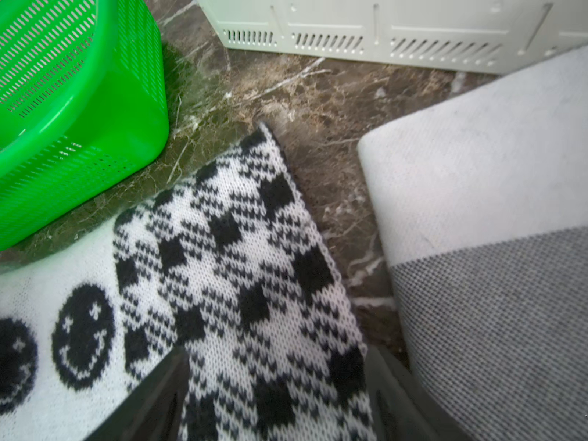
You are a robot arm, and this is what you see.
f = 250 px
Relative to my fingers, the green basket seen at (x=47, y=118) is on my left.
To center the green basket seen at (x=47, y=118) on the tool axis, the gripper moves 143 mm to the left and 73 mm up.
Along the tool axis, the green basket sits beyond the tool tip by 101 mm.
